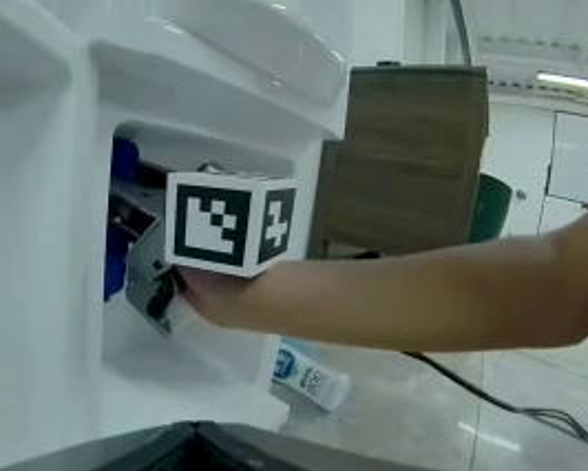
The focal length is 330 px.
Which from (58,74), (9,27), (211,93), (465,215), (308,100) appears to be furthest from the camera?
(465,215)

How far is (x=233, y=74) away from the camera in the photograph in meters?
0.214

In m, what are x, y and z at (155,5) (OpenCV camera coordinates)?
(-0.067, -0.130, 0.156)

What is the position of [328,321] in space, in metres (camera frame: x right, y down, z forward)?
(0.026, 0.062, 0.245)

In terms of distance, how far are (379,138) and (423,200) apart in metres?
0.228

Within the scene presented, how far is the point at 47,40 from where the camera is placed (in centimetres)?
10.2

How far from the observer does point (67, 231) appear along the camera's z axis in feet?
0.472

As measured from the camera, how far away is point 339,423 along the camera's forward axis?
1.574 feet

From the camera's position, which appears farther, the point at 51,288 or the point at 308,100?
the point at 308,100

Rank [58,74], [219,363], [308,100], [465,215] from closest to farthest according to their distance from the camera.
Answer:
1. [58,74]
2. [308,100]
3. [219,363]
4. [465,215]

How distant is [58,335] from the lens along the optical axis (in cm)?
14.6

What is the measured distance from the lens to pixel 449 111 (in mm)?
943

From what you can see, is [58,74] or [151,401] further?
[151,401]

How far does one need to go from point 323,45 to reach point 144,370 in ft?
1.318

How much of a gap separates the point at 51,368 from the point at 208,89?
0.206 m

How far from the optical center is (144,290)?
26.5 centimetres

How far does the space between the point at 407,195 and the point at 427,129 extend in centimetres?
19.7

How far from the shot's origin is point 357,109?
3.558 ft

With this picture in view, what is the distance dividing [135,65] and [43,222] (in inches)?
4.12

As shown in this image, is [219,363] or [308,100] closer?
[308,100]

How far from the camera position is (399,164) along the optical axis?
3.384 ft

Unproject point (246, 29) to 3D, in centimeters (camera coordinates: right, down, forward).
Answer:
(-2.3, -13.1, 19.7)

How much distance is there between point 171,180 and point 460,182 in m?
0.919
